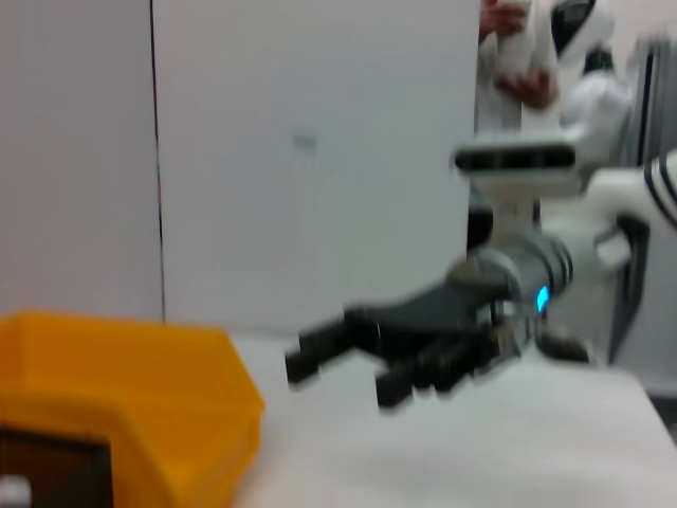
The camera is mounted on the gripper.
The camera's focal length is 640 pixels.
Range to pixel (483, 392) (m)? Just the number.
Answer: 0.678
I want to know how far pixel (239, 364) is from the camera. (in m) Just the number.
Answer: 0.498
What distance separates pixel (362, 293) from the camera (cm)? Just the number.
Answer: 83.0
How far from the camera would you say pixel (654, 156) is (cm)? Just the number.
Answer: 184.4
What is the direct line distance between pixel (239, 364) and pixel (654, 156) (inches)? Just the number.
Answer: 67.2
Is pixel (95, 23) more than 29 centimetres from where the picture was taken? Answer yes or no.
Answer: Yes
